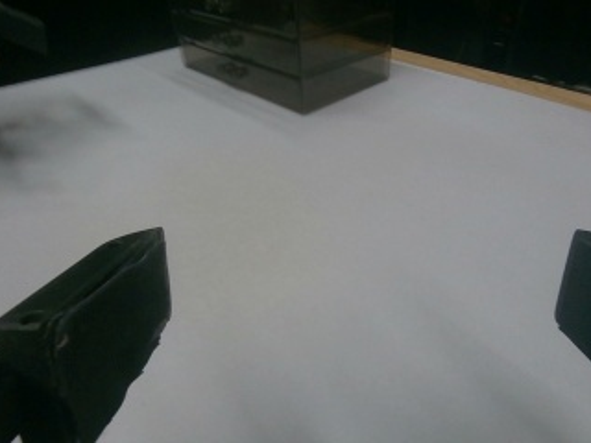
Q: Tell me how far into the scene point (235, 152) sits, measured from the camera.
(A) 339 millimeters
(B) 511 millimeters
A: (A)
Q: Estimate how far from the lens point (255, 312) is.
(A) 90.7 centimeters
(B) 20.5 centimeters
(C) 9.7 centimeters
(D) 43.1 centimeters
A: (B)
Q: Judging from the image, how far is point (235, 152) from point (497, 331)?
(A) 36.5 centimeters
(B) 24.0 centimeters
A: (B)
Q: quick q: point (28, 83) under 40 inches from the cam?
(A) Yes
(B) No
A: (A)
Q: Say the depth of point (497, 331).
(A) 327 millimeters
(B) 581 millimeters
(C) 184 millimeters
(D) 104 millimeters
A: (C)
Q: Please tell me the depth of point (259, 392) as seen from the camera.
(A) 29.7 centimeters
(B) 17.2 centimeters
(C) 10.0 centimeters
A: (B)
